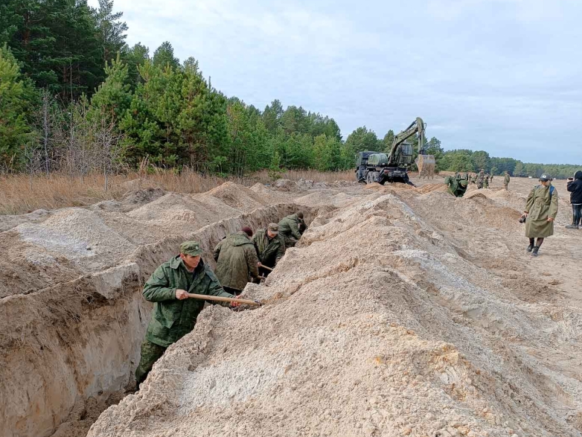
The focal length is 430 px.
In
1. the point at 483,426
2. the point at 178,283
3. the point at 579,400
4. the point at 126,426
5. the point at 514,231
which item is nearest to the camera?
the point at 483,426

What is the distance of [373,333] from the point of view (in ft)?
9.64

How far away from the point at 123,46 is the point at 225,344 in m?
32.0

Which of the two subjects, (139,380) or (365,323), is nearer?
(365,323)

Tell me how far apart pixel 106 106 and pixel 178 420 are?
1612 centimetres

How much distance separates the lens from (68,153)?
13030 mm

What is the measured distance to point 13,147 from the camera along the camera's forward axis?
13795 millimetres

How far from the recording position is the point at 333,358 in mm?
2839

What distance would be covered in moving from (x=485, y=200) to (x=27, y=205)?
14366mm

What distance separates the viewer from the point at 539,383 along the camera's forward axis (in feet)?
10.6

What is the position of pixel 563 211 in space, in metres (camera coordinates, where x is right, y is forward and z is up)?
(10.25, 16.13, 0.25)

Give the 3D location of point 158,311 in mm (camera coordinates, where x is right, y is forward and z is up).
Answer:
(-1330, 4277, -931)

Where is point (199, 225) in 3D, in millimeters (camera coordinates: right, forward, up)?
(-2081, 9665, -152)

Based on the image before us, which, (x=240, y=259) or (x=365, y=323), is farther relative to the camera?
(x=240, y=259)

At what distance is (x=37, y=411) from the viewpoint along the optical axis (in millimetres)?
4148

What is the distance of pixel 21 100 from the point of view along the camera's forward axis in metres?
15.5

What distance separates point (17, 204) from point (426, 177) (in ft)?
133

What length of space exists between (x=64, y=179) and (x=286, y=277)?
9063mm

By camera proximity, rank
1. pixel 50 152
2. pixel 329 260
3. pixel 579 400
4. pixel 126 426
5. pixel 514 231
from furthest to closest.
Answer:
pixel 50 152 → pixel 514 231 → pixel 329 260 → pixel 579 400 → pixel 126 426

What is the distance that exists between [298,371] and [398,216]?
703 centimetres

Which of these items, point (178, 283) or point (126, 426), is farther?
point (178, 283)

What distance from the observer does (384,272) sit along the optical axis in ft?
13.4

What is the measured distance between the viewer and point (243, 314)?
4.14m
